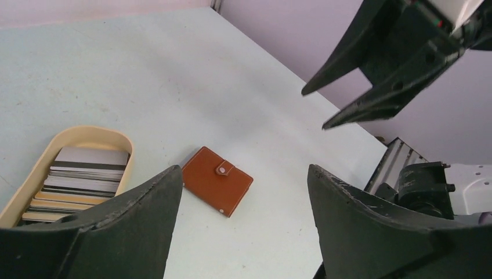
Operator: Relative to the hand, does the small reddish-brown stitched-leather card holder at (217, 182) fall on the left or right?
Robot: left
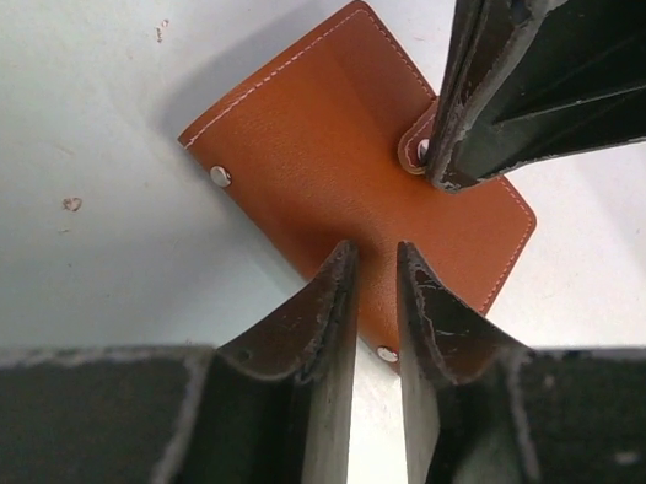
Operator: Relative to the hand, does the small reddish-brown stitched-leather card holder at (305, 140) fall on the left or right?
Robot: left
